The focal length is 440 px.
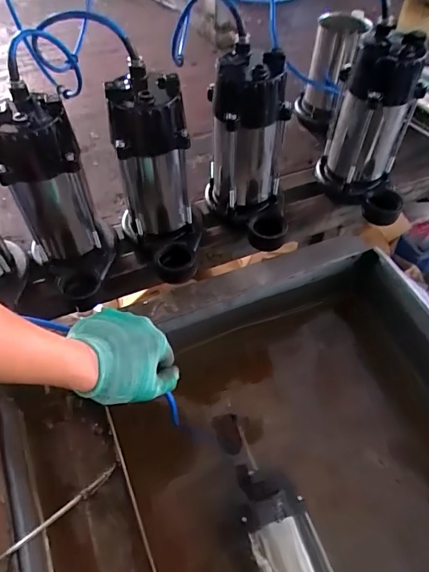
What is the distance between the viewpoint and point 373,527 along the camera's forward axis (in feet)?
1.77

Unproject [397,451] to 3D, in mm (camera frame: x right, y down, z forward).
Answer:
(242, 218, 584)

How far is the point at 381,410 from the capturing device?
1.992ft

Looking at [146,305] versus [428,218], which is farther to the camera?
[428,218]

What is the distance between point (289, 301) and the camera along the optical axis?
2.198ft

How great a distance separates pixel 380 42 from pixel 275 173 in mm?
208

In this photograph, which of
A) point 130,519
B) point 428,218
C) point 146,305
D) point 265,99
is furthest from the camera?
point 428,218

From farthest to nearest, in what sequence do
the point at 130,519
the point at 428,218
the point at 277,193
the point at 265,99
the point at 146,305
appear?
the point at 428,218, the point at 277,193, the point at 146,305, the point at 265,99, the point at 130,519

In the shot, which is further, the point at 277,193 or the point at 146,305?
the point at 277,193

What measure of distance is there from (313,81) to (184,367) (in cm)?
53.5

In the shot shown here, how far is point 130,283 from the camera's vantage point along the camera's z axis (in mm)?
641

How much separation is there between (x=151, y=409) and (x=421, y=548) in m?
0.40

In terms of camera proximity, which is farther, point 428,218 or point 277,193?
point 428,218

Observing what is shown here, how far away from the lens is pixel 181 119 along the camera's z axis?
49.2cm

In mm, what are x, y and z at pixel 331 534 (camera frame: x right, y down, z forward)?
(143, 304, 539)

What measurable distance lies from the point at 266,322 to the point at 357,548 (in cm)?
31.4

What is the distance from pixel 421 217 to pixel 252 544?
1.29 metres

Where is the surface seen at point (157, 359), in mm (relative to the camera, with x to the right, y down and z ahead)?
(-61, 79, 475)

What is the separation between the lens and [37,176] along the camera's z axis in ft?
1.55

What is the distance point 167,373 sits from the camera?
1.646 feet

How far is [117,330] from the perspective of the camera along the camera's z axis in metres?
0.47

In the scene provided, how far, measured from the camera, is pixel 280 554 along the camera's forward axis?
1.683 feet

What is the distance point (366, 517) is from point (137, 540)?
0.29 m
